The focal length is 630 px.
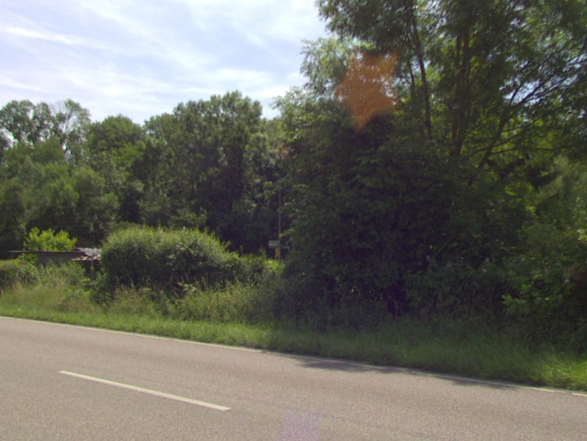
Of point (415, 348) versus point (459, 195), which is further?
point (459, 195)

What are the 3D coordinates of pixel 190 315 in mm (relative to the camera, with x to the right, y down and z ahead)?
(-2389, 2131, 14437)

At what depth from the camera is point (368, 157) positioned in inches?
479

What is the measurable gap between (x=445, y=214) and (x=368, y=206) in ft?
6.16

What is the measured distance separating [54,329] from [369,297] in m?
6.89

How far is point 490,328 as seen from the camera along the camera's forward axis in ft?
36.5

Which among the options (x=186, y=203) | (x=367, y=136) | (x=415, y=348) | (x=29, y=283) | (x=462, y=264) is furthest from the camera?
(x=186, y=203)

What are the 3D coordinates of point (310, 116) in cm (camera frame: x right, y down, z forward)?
(38, -233, 1472)

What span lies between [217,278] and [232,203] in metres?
46.0

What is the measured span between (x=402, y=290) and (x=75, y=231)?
5933 cm

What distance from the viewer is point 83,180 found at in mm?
66758

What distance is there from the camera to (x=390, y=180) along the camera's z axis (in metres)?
12.0

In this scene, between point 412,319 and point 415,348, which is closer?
point 415,348

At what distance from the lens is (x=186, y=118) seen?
68.7 metres

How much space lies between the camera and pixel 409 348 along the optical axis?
9.65 metres

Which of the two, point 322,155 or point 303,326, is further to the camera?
point 322,155

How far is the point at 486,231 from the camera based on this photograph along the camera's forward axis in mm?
13521

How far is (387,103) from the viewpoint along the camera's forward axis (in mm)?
14388

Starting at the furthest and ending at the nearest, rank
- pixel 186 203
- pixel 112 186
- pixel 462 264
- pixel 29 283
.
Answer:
pixel 112 186 > pixel 186 203 > pixel 29 283 > pixel 462 264

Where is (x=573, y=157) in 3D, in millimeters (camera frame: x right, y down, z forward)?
(5701, -1230, 13239)

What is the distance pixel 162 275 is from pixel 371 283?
22.3 feet

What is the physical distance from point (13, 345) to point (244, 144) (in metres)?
54.6

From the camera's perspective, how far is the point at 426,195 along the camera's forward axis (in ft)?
40.7
